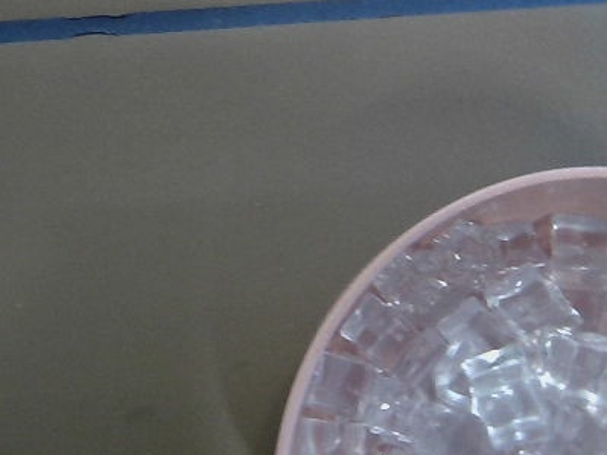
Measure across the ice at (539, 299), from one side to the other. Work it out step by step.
True span ~ 2.2 cm
Edge pixels: (516, 326), (553, 283)
Span in pixels = sqrt((553 - 516)**2 + (326 - 283)**2) = 57 px
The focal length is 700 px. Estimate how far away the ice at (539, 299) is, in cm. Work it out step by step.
Distance = focal length * true span / span in pixels = 700 * 2.2 / 57 = 27.0 cm
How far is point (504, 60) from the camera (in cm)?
32.3
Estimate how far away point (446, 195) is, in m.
0.318
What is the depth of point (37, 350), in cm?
30.8
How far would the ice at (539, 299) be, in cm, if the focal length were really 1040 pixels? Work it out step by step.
Distance = focal length * true span / span in pixels = 1040 * 2.2 / 57 = 40.1 cm
